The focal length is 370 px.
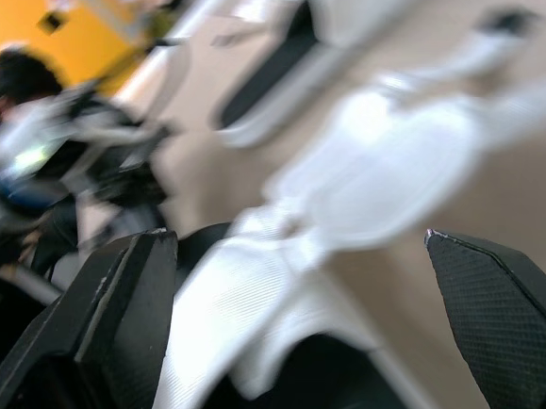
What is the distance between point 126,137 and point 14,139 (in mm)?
65

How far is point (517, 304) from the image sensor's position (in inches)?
2.62

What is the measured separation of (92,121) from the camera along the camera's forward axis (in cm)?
24.0

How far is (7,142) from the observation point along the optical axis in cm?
21.1

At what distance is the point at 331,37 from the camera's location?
293mm

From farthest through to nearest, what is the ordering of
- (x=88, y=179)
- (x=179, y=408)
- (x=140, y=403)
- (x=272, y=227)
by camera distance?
(x=88, y=179), (x=272, y=227), (x=179, y=408), (x=140, y=403)

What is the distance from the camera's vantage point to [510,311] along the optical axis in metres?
0.07

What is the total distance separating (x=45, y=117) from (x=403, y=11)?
0.925 ft

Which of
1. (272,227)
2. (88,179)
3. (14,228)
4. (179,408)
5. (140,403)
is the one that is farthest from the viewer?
(14,228)

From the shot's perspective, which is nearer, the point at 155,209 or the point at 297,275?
the point at 297,275

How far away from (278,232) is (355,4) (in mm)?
212

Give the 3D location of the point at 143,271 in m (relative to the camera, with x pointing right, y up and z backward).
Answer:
(-0.025, -0.013, -0.071)

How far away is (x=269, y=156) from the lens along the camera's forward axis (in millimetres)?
302

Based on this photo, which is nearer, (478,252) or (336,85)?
(478,252)

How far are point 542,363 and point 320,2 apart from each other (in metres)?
0.28

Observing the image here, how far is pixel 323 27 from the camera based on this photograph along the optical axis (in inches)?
11.52

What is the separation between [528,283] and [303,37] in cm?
29.4

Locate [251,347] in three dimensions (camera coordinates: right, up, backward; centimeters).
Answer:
(-0.8, -5.4, -13.9)

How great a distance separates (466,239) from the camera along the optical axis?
87mm

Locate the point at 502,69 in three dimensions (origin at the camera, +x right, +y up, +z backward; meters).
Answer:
(0.127, 0.075, -0.205)

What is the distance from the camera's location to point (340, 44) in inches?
11.80

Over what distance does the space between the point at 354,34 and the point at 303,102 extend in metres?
0.07

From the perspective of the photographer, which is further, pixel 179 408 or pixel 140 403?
pixel 179 408
